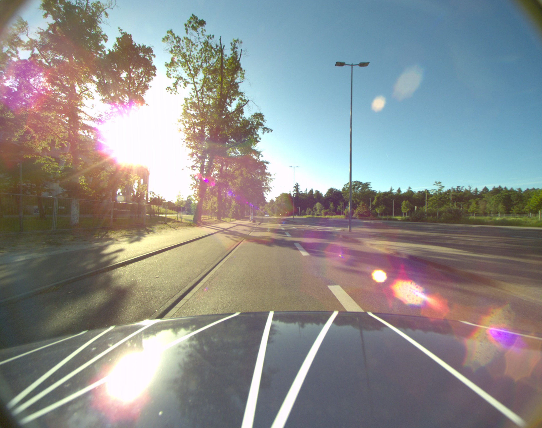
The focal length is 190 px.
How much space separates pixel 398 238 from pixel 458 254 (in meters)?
5.28

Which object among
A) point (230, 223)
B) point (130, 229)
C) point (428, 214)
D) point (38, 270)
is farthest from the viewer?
point (428, 214)

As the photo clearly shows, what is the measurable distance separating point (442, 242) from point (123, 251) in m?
14.8

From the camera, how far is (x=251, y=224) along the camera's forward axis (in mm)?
27346

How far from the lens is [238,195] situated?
43705mm

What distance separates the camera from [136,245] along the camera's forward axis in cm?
869

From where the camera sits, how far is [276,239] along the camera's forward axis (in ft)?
39.8

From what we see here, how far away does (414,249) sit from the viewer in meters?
7.59

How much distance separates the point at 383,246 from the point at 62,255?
12027mm

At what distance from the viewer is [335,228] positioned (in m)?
18.7

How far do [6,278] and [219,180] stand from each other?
28610mm

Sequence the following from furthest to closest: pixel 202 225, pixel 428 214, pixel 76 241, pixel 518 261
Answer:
1. pixel 428 214
2. pixel 202 225
3. pixel 76 241
4. pixel 518 261

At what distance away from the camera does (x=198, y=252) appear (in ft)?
26.4

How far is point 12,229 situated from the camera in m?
12.5

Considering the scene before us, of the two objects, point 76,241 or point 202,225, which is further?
point 202,225

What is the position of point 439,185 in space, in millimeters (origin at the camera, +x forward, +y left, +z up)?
(28998, -25433, 4725)

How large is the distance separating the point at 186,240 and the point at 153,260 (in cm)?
404

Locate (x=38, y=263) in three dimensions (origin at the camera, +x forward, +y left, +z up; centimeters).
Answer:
(547, 671, -135)

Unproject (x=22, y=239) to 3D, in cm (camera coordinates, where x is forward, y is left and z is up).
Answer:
(888, 1167, -110)

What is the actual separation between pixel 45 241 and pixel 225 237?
8.23m

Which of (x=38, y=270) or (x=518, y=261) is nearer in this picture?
(x=38, y=270)

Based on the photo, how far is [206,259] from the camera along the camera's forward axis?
7.11m

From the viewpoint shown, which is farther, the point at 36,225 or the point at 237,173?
the point at 237,173
